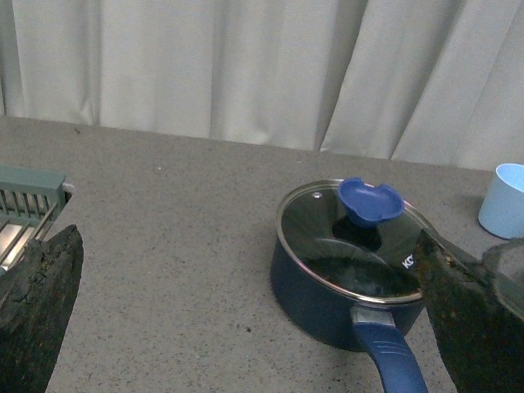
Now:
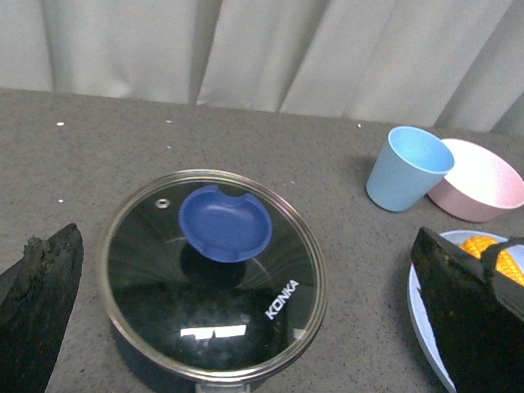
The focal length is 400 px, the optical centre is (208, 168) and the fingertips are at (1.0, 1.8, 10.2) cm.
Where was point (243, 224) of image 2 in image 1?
[382, 202]
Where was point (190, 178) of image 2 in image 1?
[333, 184]
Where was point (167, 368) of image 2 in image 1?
[331, 289]
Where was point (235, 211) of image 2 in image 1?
[375, 194]
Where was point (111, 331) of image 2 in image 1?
[273, 291]
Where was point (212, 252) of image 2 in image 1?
[362, 215]
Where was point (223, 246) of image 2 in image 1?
[369, 212]
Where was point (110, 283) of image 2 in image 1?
[285, 238]
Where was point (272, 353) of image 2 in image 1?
[410, 292]
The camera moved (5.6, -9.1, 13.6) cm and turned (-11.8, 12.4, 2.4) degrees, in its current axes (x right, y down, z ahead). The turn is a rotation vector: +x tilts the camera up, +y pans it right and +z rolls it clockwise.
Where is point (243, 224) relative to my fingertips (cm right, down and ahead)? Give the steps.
Match in image 1: (382, 202)
Lens distortion: small
With the camera's turn undone = (382, 202) rotated by (11.8, -12.4, -2.4) degrees = (286, 114)
Disparity in y = 114 - 224 = -110 px
Pixels from centre = 114 - 168 = -54 px
Depth = (focal length * move down - pixels from centre * move ahead) / disparity = (400 * (-9.1) - (-54) * 13.6) / (-110) = (-3640 - (-734.4)) / (-110) = -2905.6 / (-110) = 26.4 cm
Right of the camera = (x - centre x) * depth / focal length = (243 - 208) * 26.4 / 400 = 2.3 cm
Down from the camera = (y - centre y) * depth / focal length = (224 - 168) * 26.4 / 400 = 3.7 cm
Offset = (right, down, depth) - fingertips = (2.3, 3.7, 26.4) - (1.0, 1.8, 10.2) = (1.3, 1.9, 16.2) cm
Between the fingers? no
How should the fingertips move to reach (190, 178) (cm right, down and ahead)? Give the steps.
Match in image 1: (333, 184)
Lens distortion: small
With the camera's turn undone = (333, 184) rotated by (11.8, -12.4, -2.4) degrees = (242, 98)
Disparity in y = 98 - 178 = -80 px
Pixels from centre = 98 - 168 = -70 px
Depth = (focal length * move down - pixels from centre * move ahead) / disparity = (400 * (-9.1) - (-70) * 13.6) / (-80) = (-3640 - (-952)) / (-80) = -2688 / (-80) = 33.6 cm
Right of the camera = (x - centre x) * depth / focal length = (190 - 208) * 33.6 / 400 = -1.5 cm
Down from the camera = (y - centre y) * depth / focal length = (178 - 168) * 33.6 / 400 = 0.8 cm
Offset = (right, down, depth) - fingertips = (-1.5, 0.8, 33.6) - (1.0, 1.8, 10.2) = (-2.5, -1.0, 23.4) cm
Between the fingers? no
